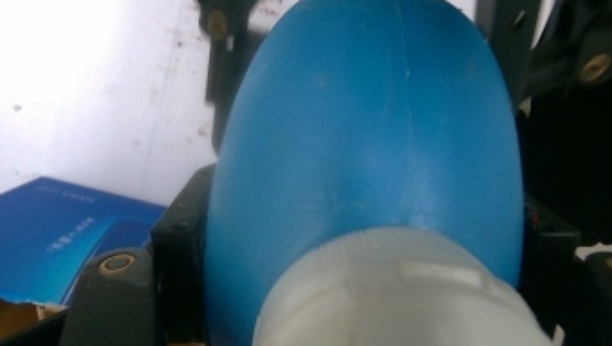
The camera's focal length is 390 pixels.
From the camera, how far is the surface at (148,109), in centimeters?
about 33.6 centimeters
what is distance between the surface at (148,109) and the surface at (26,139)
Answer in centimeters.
about 11.1 centimeters
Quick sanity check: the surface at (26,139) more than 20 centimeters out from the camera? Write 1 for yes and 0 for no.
1
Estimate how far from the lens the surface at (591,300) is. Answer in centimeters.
about 6.5 centimeters
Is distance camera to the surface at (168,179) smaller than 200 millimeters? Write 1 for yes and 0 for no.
0
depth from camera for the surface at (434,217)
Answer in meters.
about 0.066 meters
